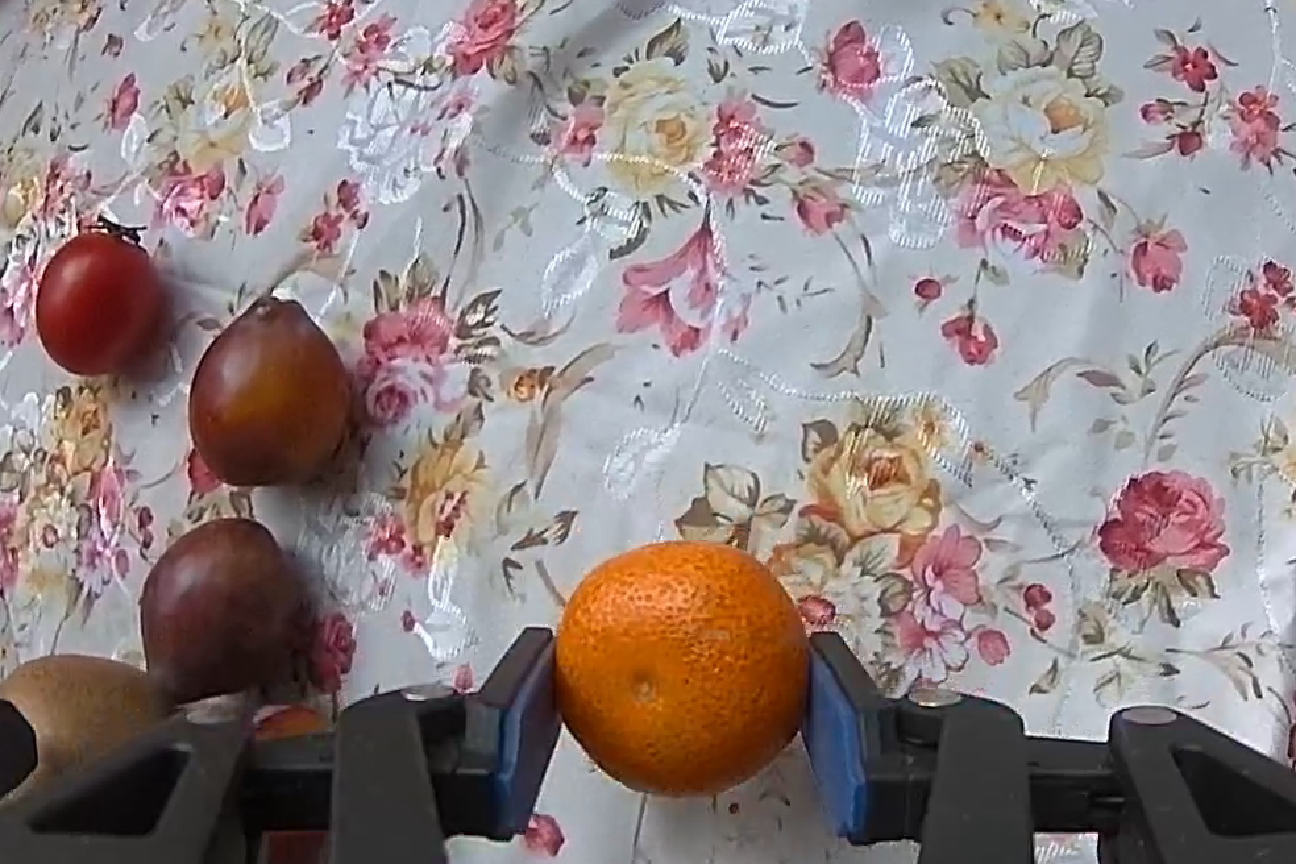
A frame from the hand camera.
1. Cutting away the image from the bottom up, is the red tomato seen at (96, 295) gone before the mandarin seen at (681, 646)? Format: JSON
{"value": "no"}
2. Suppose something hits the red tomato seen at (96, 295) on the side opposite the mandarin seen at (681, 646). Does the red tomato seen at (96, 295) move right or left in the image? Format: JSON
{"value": "right"}
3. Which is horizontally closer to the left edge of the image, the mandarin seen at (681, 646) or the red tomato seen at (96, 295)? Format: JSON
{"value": "the red tomato"}
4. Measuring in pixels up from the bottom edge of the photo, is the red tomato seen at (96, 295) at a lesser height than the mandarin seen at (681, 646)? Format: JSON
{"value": "no"}
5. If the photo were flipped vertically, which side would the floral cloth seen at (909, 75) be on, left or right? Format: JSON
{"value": "right"}
